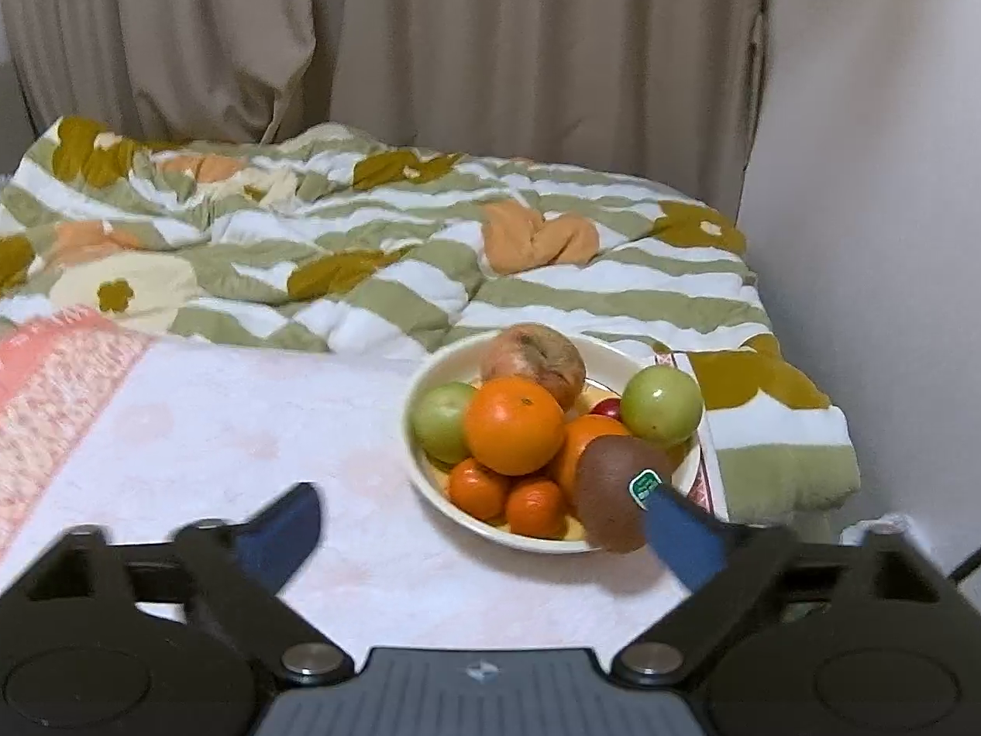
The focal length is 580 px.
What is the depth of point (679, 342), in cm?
80.2
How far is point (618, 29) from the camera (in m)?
1.228
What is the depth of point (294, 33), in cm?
118.3
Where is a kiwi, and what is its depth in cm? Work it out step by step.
Location: (611, 473)
Edges: (594, 546), (636, 438)
Size in the image = √((636 − 594)² + (546 − 438)²) = 116 px
True size ≈ 6.1 cm
Distance = focal length × true size / size in the image = 580 × 6.1 / 116 = 30.5 cm
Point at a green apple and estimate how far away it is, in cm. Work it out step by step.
Location: (663, 404)
Edges: (625, 387), (699, 422)
Size in the image = √((699 − 625)² + (422 − 387)²) = 82 px
True size ≈ 5.3 cm
Distance = focal length × true size / size in the image = 580 × 5.3 / 82 = 37.5 cm
